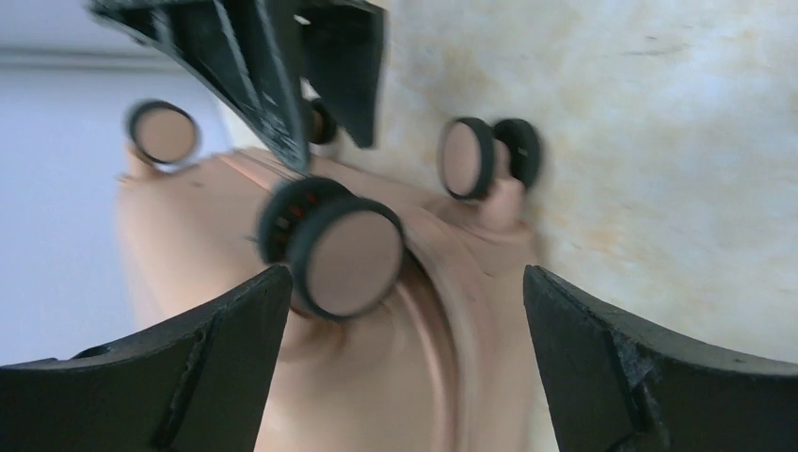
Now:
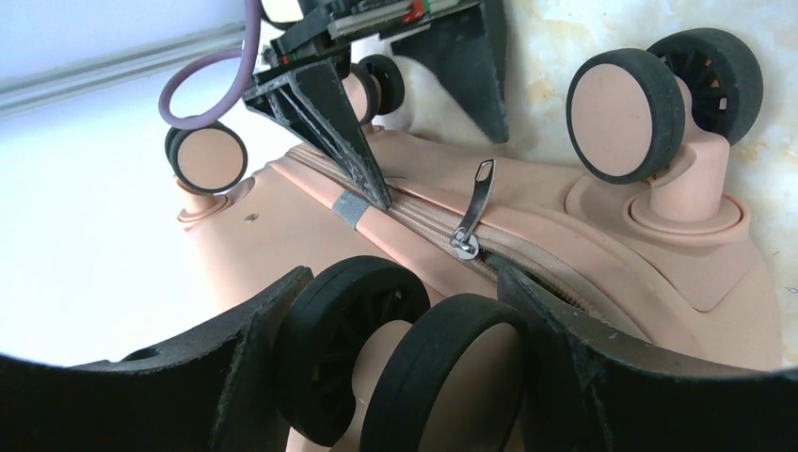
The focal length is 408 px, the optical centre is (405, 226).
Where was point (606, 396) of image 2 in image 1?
on the gripper
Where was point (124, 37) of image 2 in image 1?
[94, 34]
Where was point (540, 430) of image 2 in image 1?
on the gripper
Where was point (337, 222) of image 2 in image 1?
hidden
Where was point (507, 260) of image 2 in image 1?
hidden
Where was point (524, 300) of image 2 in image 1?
on the gripper
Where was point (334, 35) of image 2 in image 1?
moved
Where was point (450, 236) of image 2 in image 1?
hidden
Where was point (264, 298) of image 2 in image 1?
on the gripper
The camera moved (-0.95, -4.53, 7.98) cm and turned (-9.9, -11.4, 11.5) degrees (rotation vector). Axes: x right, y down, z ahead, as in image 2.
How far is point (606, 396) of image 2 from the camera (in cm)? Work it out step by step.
Match in image 1: it moves with the camera, so can't triangulate
Estimated depth ≈ 6.6 cm
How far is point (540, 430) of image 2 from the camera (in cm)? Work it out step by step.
Match in image 1: it moves with the camera, so can't triangulate
Estimated depth ≈ 9.9 cm
